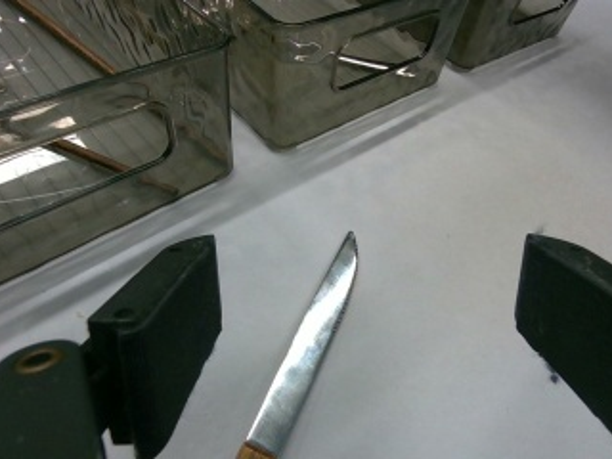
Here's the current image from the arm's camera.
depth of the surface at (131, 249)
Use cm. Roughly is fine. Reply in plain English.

Roughly 20 cm from the viewpoint.

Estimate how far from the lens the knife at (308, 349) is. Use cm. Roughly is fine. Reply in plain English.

Roughly 17 cm from the viewpoint.

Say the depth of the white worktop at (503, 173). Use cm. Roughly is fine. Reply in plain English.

Roughly 25 cm from the viewpoint.

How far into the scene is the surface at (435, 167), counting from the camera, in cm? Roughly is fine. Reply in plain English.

I'd say 25 cm.

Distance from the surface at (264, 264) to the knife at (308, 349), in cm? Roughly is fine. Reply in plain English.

roughly 5 cm

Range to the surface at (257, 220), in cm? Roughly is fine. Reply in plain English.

Around 21 cm.

